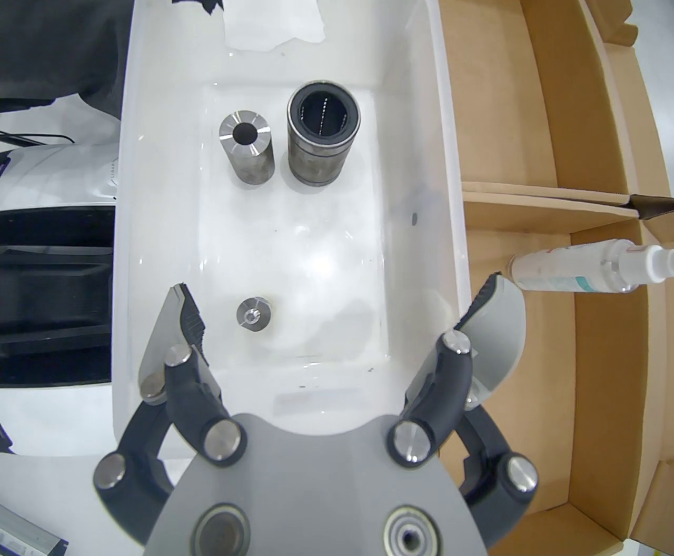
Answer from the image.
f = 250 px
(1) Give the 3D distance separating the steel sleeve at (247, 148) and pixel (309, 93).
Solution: 5.9 cm
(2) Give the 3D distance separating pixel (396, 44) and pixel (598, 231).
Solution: 27.5 cm
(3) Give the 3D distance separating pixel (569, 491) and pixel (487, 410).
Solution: 16.6 cm
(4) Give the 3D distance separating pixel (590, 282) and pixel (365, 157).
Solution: 21.8 cm
